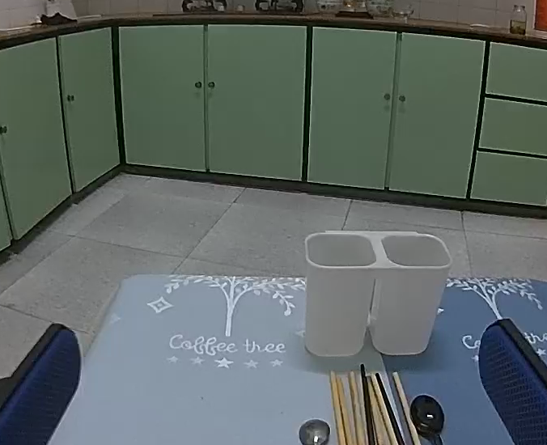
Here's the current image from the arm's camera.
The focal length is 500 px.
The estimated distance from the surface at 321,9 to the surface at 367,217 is ninety-four centimetres.
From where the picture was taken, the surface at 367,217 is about two hundred five centimetres away.
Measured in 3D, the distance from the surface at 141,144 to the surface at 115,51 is forty-eight centimetres.
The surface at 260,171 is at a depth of two hundred twenty-eight centimetres.
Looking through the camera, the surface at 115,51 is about two hundred twenty centimetres away.
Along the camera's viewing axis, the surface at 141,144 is two hundred thirty-nine centimetres out.
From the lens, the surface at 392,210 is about two hundred eleven centimetres away.
